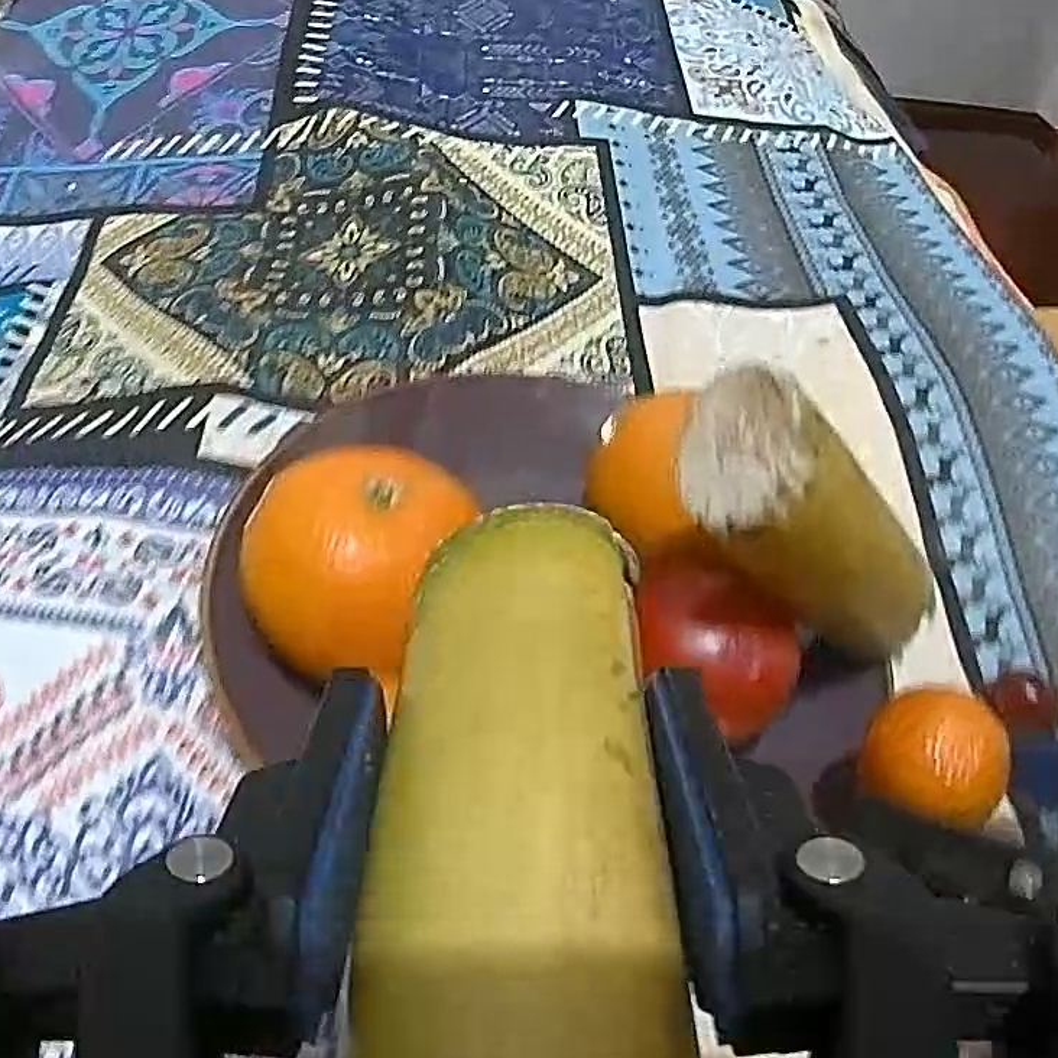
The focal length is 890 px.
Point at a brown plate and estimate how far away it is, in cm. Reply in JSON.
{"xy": [521, 437], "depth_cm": 28.9}
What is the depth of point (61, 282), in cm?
33.2
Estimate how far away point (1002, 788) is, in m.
0.17
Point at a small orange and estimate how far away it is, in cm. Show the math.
Location: (344, 528)
Endpoints: (289, 665), (397, 446)
Span in the image = √((397 - 289)² + (665 - 446)²) = 244 px
True span ≈ 6.0 cm
Distance = focal length × true span / span in the image = 890 × 6.0 / 244 = 21.9 cm
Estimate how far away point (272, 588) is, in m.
0.20
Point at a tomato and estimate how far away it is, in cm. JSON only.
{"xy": [706, 619], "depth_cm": 20.8}
